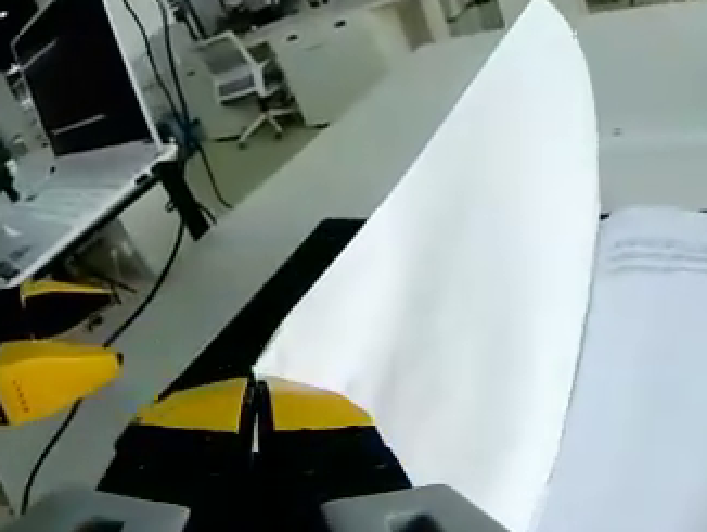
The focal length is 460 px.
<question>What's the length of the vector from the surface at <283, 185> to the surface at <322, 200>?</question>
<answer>10.8 cm</answer>
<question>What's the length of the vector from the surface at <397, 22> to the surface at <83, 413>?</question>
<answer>290.3 cm</answer>
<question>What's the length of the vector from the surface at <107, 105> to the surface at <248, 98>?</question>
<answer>290.8 cm</answer>
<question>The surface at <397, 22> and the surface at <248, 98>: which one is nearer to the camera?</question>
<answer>the surface at <397, 22></answer>
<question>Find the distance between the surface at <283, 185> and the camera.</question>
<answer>63.6 cm</answer>
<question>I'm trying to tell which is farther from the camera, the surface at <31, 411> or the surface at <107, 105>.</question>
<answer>the surface at <107, 105></answer>
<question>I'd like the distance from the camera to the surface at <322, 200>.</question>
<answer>55.5 cm</answer>
